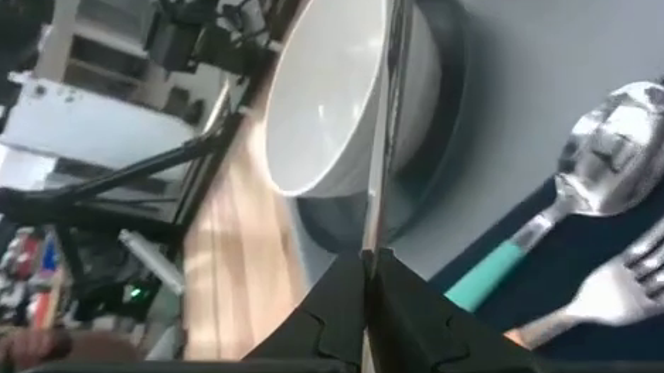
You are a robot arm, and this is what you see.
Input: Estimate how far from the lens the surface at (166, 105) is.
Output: 4596mm.
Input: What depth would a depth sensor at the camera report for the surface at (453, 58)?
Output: 263mm.
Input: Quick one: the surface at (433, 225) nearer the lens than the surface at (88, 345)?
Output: Yes.
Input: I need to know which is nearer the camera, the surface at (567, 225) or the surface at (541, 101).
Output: The surface at (567, 225).
